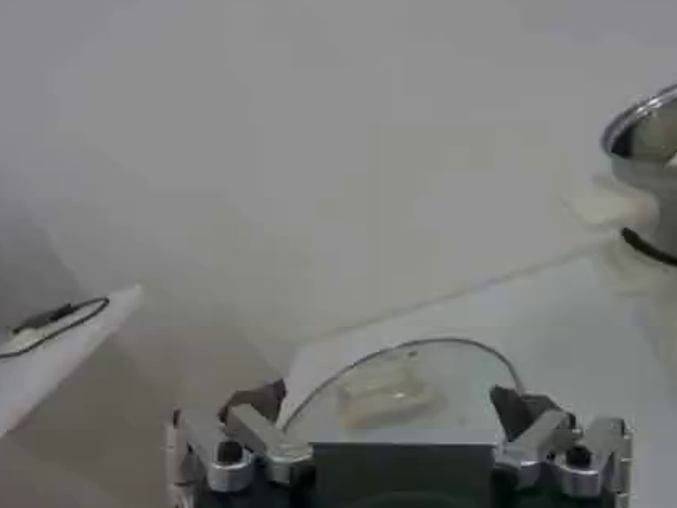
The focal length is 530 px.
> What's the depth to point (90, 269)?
86.3 centimetres.
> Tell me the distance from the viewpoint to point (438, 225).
74.7 centimetres.
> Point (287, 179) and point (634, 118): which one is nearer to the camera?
Point (634, 118).
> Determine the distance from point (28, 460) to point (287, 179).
78.7 centimetres.
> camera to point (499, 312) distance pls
68.7 centimetres.
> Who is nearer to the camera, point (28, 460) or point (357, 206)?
Point (357, 206).
